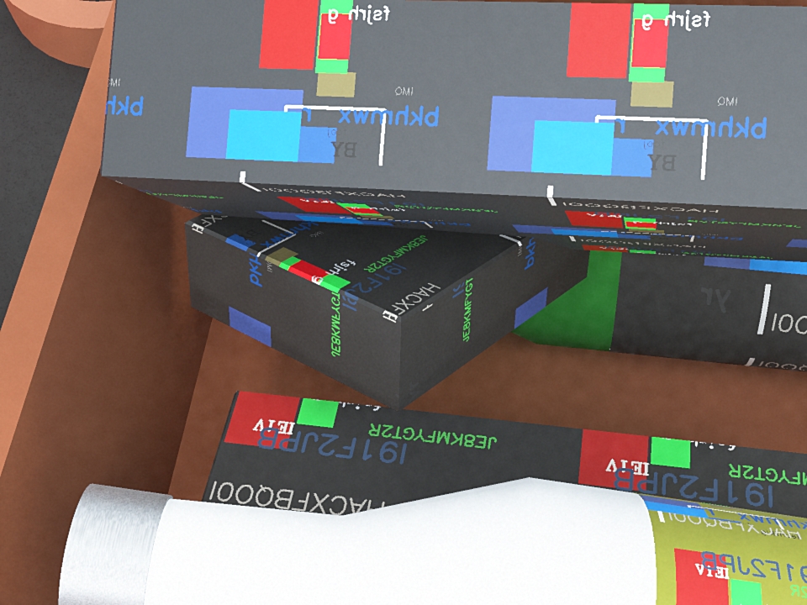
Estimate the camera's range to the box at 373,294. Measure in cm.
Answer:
29.1 cm
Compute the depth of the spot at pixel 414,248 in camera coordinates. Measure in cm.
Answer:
31.1 cm
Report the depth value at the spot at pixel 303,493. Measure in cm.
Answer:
32.7 cm
